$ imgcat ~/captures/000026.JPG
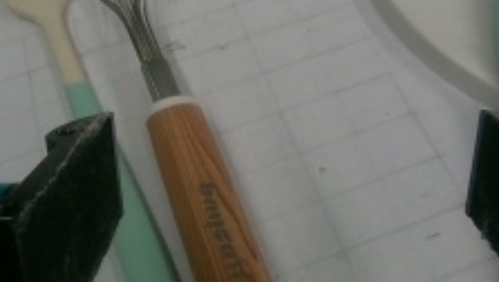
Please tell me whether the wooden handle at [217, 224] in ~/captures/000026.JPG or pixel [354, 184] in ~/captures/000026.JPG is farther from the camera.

pixel [354, 184] in ~/captures/000026.JPG

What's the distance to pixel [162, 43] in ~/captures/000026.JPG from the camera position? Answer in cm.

about 21.1 centimetres

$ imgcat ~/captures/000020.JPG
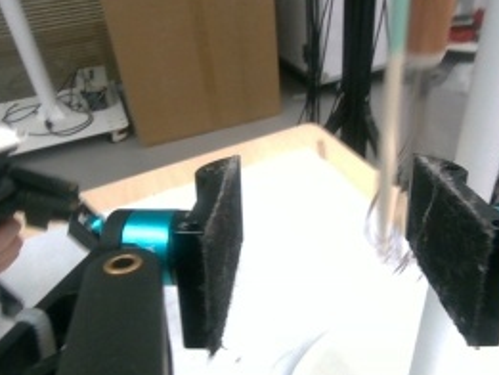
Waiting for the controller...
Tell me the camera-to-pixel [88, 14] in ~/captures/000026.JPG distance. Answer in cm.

about 22.1 centimetres

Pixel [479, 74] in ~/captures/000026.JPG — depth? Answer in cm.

about 18.3 centimetres

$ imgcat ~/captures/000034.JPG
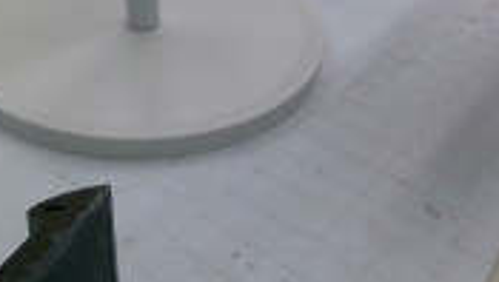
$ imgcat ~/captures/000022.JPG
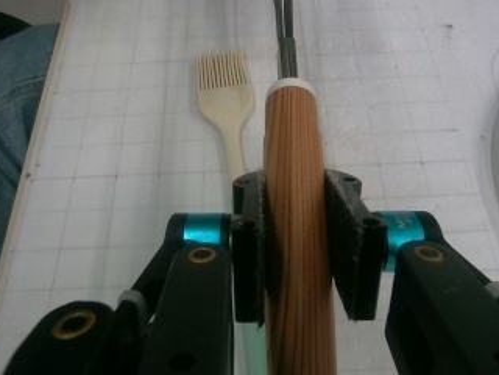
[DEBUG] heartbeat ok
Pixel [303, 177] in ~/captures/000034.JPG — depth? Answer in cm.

about 29.2 centimetres

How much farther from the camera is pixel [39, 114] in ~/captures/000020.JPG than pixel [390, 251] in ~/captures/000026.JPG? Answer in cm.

205.9 centimetres

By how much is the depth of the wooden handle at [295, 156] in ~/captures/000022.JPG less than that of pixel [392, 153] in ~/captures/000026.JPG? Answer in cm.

10.0 centimetres

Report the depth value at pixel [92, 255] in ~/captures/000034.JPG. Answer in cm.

about 8.9 centimetres

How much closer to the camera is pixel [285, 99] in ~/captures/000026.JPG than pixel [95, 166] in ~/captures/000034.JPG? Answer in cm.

9.2 centimetres

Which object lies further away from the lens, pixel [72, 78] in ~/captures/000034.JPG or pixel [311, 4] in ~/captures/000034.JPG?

pixel [311, 4] in ~/captures/000034.JPG

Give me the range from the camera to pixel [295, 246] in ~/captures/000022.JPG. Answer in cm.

about 7.6 centimetres

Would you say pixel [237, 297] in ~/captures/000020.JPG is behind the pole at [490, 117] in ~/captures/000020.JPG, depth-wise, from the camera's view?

yep

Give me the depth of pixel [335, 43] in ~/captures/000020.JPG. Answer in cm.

about 206.2 centimetres

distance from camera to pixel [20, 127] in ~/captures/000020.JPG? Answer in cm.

about 213.1 centimetres

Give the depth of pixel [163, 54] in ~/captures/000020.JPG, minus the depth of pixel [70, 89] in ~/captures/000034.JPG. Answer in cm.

151.8 centimetres

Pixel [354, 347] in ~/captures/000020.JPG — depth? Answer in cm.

about 38.4 centimetres

